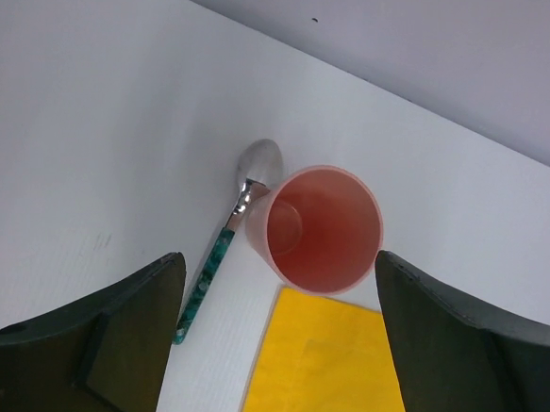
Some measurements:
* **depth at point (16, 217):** 305 mm
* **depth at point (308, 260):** 319 mm
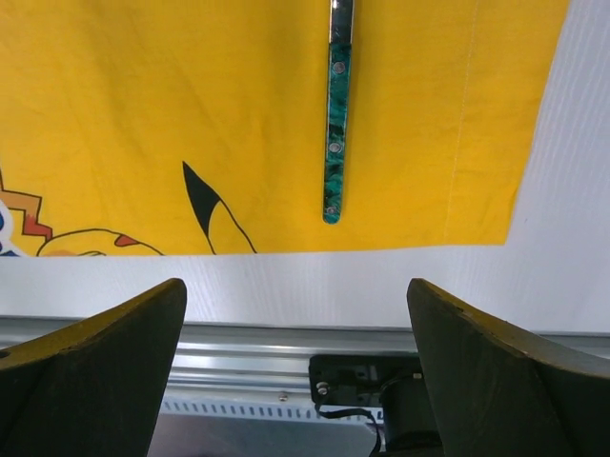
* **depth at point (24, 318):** 367 mm
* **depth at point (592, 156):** 222 mm
